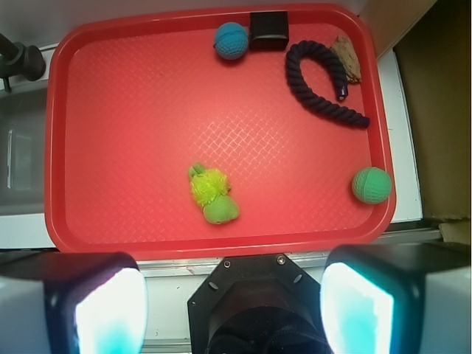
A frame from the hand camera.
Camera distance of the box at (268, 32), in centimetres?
29 centimetres
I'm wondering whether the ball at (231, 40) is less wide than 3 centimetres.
nope
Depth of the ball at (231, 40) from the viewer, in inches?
11 inches
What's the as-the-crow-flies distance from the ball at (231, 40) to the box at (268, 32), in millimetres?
49 millimetres
